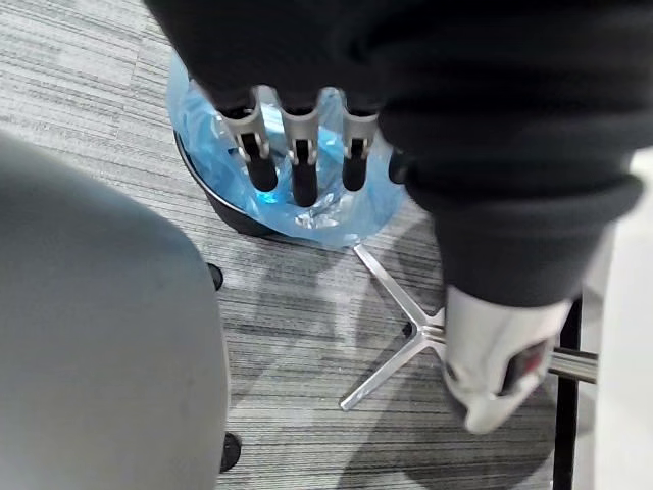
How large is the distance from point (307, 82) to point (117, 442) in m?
0.12

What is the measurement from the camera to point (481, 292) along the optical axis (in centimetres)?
6.1

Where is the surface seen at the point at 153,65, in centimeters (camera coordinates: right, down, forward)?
(-31.7, -32.4, 53.4)

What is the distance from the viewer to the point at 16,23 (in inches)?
18.55

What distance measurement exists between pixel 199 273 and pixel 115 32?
2.006 feet

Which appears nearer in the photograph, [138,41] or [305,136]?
[305,136]

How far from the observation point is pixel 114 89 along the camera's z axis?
0.51 m

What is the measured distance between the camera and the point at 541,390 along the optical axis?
78.6 centimetres

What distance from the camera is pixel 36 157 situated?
0.370ft

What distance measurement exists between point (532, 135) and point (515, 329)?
37 millimetres

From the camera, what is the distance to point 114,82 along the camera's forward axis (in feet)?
1.67

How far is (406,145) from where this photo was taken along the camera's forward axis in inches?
2.23

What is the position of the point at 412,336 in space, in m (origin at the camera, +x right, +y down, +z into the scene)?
(0.155, 0.168, 0.627)

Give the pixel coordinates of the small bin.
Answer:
(227, 212)

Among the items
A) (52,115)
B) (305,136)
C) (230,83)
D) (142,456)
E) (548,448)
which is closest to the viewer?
(230,83)

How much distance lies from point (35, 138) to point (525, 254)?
0.67 metres

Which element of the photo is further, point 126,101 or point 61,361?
point 126,101

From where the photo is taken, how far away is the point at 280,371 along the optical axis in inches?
22.54
